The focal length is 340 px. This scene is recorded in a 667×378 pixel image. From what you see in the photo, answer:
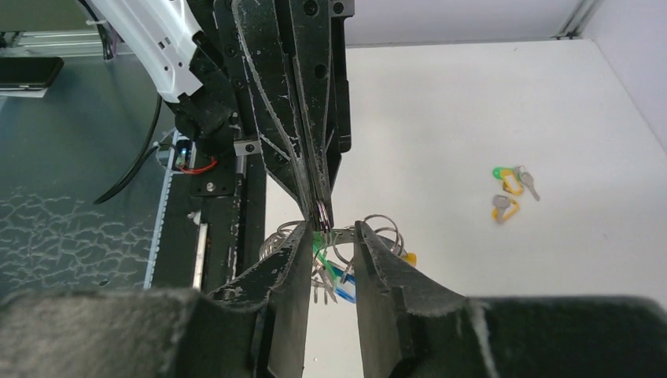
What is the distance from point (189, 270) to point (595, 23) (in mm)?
936

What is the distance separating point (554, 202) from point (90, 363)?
636 millimetres

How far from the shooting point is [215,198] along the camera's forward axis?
1.778 ft

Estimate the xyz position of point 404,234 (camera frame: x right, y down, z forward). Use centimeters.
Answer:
(10.4, 6.9, 51.9)

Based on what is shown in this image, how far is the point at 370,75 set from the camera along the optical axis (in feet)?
2.22

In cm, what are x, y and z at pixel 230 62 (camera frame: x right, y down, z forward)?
(-6.1, -7.3, 19.4)

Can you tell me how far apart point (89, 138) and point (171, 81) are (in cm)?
29.4

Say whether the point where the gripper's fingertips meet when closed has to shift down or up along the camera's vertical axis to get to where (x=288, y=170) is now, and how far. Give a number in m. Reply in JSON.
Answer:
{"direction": "up", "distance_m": 0.029}

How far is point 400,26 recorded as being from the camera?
756 mm

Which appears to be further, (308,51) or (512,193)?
(512,193)

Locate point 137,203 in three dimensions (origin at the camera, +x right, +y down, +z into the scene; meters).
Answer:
(-0.318, 0.023, 0.537)

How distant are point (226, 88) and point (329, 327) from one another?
32.6 centimetres

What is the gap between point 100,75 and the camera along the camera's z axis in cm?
67.4

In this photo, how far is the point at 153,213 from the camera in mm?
529

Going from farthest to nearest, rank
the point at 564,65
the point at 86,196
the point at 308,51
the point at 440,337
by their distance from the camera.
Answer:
the point at 564,65 > the point at 86,196 > the point at 308,51 > the point at 440,337

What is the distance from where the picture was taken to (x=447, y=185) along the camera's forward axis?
1.833 ft

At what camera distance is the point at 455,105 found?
640 mm

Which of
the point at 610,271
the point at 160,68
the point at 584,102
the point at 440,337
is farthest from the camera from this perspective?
the point at 584,102

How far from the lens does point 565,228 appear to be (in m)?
0.52

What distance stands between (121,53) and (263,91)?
2.316 ft

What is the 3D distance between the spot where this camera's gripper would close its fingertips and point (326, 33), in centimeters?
10.4

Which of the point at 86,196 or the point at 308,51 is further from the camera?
the point at 86,196

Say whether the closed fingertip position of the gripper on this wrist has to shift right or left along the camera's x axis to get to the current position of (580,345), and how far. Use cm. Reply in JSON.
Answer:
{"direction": "right", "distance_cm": 2.4}

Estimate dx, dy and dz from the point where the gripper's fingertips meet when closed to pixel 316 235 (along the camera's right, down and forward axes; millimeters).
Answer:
(-8, 6, 19)

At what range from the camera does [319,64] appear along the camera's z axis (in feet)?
0.59

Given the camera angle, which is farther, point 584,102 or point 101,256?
point 584,102

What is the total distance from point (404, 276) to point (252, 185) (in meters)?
0.51
